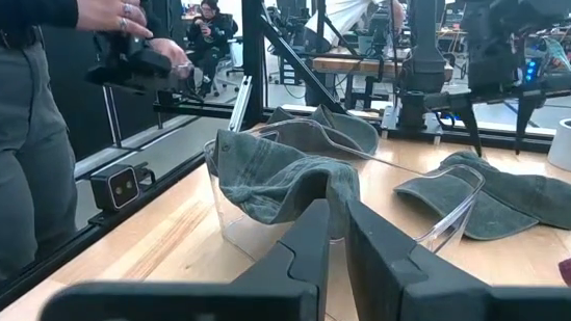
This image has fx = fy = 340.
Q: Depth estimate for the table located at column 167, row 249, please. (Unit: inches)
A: 15 inches
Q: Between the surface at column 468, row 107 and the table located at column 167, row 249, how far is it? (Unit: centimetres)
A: 45 centimetres
